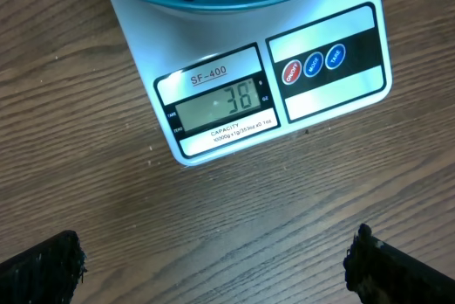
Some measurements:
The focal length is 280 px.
What is the separation between the fingertips and the scale located at x=334, y=89? -> 13.5 centimeters
